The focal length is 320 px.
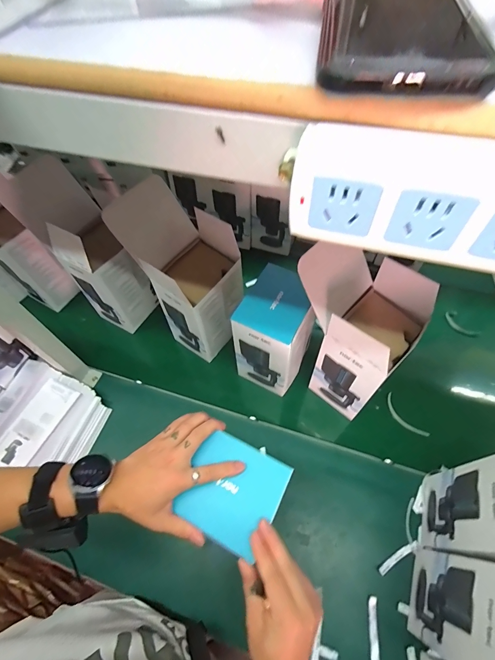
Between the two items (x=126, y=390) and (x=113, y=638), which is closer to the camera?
(x=113, y=638)

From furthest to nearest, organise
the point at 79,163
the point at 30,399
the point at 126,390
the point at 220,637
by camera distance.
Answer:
the point at 79,163 → the point at 126,390 → the point at 30,399 → the point at 220,637

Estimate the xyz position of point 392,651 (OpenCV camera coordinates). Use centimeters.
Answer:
(22.2, 49.2, 48.5)

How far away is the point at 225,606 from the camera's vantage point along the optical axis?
1.732 feet

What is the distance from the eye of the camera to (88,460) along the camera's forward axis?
372 millimetres

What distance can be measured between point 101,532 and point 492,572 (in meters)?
0.621

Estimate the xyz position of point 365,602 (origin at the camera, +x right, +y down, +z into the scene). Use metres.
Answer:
(0.193, 0.444, 0.517)

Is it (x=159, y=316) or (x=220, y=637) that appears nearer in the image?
(x=220, y=637)

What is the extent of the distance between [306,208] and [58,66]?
0.534ft

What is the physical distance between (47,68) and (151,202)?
1.407 ft

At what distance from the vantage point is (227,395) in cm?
86.7

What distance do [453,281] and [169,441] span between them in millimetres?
807

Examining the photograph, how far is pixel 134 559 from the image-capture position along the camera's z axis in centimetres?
59.1

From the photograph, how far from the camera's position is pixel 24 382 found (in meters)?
0.682

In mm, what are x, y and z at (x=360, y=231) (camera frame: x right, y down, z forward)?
(62, -54, 173)

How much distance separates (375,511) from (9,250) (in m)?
0.926

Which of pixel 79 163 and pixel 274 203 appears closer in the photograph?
pixel 274 203

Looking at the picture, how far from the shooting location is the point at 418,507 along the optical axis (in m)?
0.580

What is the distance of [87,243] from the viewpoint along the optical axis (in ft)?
2.236

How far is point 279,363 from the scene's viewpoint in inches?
22.89

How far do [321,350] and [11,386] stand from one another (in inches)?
26.09

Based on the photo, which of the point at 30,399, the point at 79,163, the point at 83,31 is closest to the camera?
the point at 83,31

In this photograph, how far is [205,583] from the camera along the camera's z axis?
556mm
